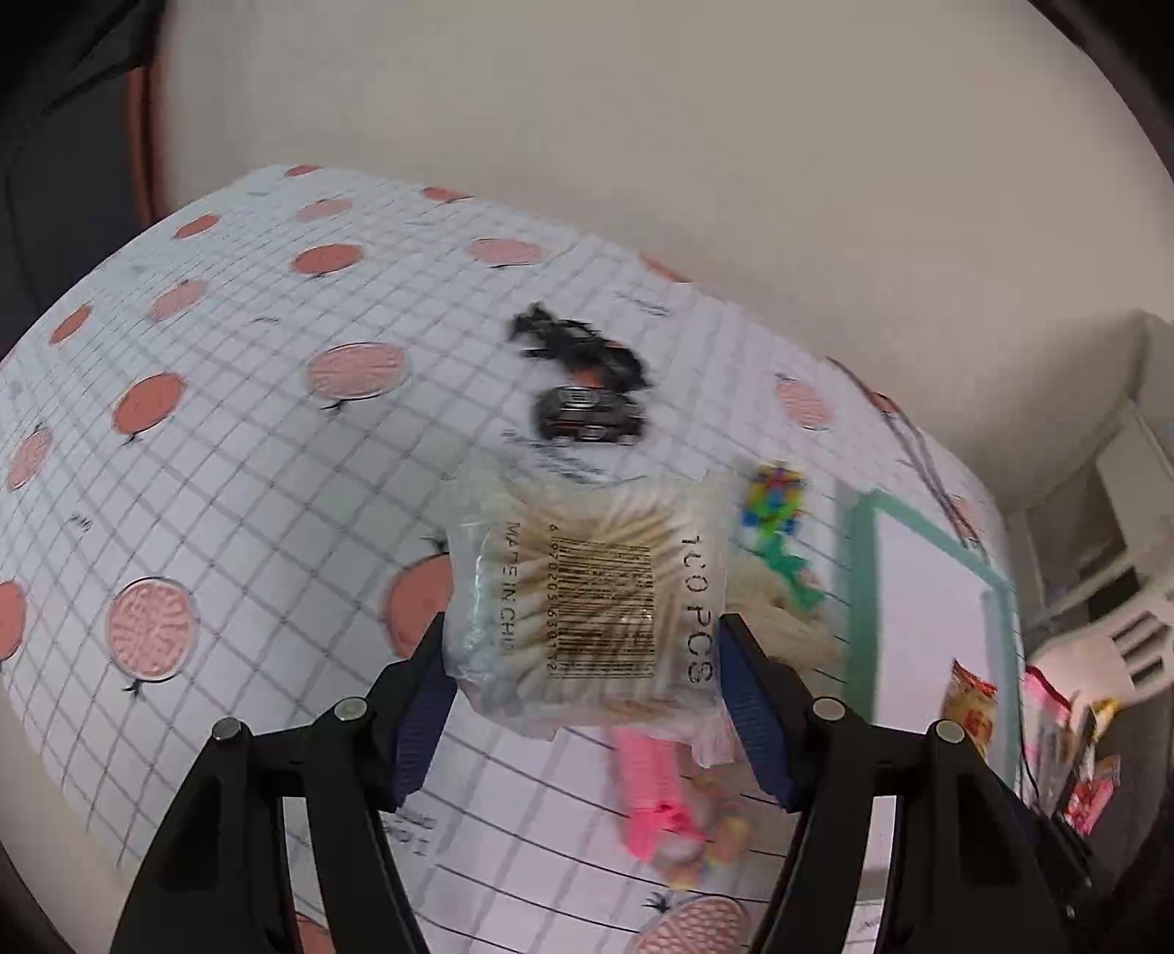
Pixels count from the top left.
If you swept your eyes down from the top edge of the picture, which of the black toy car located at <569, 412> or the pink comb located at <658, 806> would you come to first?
The black toy car
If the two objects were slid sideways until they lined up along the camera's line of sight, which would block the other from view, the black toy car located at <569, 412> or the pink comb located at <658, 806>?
The pink comb
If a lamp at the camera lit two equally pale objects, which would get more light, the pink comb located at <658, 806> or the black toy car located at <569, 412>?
The pink comb
